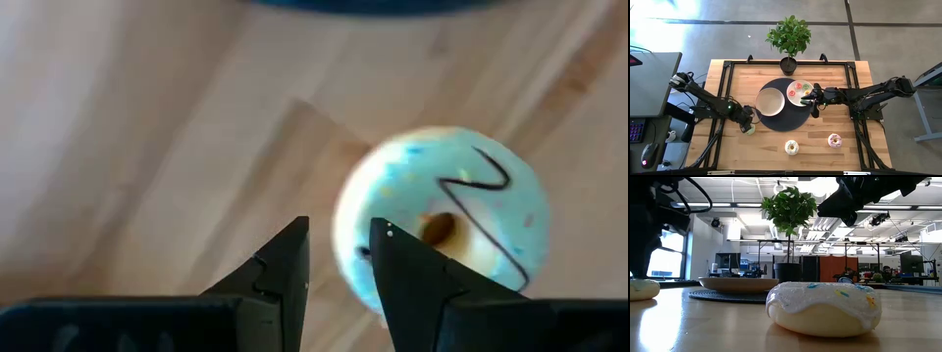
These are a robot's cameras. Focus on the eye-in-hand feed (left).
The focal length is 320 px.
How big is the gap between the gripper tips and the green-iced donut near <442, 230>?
I'd put it at 1.6 inches.
